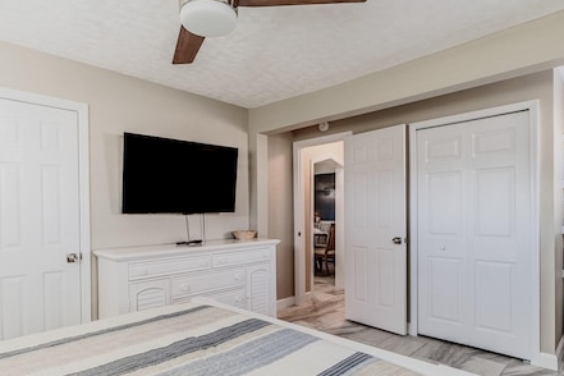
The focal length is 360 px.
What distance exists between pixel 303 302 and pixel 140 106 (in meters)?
3.02

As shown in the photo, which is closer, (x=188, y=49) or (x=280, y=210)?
(x=188, y=49)

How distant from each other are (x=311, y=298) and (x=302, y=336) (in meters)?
3.43

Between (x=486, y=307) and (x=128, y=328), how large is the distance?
289 centimetres

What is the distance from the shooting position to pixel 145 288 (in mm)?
2576

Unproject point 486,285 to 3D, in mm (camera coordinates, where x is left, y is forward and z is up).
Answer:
(-1730, 3071, -844)

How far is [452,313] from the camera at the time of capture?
323cm

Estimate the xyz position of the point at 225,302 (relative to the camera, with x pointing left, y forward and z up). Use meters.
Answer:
(0.51, 3.07, -1.03)

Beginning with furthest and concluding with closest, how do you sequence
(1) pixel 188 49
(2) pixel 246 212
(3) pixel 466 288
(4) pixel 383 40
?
(2) pixel 246 212, (3) pixel 466 288, (4) pixel 383 40, (1) pixel 188 49

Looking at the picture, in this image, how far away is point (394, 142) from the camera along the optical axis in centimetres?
360

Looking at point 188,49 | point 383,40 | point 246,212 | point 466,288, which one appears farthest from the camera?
point 246,212

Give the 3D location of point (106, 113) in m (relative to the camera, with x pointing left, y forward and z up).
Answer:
(1.47, 2.96, 0.62)

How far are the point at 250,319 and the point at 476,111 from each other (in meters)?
2.66

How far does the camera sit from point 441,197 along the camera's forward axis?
335 cm

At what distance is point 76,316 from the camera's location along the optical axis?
2.63 metres

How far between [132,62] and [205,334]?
2267 millimetres

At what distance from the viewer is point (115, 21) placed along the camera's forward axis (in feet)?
7.36

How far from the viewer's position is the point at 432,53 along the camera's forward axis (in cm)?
281

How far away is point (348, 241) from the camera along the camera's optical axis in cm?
393

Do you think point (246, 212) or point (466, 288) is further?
point (246, 212)

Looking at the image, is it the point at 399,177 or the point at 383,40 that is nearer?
the point at 383,40

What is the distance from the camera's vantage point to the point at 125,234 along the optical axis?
9.90 ft

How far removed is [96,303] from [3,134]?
1414 millimetres
